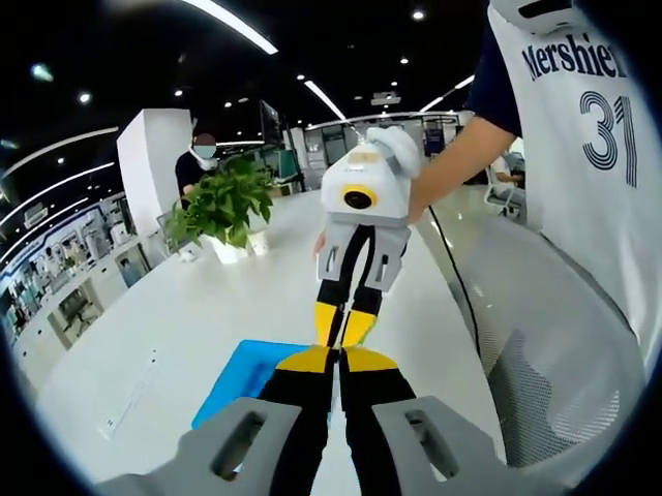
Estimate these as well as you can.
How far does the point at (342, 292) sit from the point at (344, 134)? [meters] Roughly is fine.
5.69
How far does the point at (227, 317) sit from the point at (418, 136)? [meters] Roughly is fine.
5.90
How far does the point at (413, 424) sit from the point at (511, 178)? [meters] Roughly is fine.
2.51
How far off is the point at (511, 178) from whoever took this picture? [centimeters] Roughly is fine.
160
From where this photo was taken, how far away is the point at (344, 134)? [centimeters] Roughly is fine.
503
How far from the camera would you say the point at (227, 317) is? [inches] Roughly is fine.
17
